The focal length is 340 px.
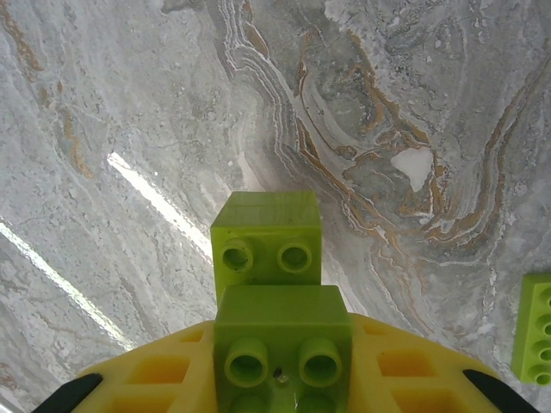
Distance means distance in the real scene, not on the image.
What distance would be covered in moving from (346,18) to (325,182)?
7.3cm

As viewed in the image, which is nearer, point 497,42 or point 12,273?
point 497,42

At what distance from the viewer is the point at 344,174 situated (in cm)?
16.5

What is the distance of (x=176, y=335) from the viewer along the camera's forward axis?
0.079m

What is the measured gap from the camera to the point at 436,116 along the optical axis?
15.4cm

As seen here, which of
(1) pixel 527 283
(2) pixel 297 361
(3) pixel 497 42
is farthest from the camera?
(1) pixel 527 283

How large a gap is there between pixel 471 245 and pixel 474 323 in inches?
1.89

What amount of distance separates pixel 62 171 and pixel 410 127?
175 millimetres

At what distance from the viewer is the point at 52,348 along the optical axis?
20.8 cm

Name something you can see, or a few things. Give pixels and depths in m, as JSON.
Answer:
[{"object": "table", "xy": [129, 129], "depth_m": 0.164}, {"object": "green brick", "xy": [275, 340], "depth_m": 0.076}, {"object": "loose brick", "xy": [535, 327], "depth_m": 0.174}]

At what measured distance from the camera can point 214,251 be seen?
94mm

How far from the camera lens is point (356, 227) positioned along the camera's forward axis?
0.567 feet

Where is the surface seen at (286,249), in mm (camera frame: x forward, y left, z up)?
(92, -3, -12)

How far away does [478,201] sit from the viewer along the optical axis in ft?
0.543

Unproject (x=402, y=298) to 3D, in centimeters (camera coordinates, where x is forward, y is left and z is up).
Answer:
(18.4, -6.9, -5.1)

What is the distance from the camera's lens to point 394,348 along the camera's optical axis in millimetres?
72

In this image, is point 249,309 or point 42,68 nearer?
point 249,309

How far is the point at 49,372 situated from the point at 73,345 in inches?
1.19
